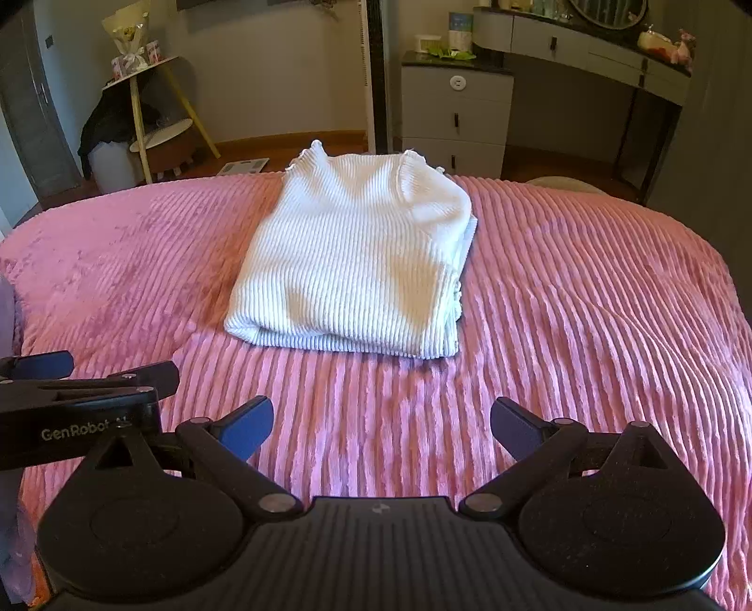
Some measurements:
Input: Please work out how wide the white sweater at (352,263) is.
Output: 20.0 cm
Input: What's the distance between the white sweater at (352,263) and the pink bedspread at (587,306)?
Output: 22.7 cm
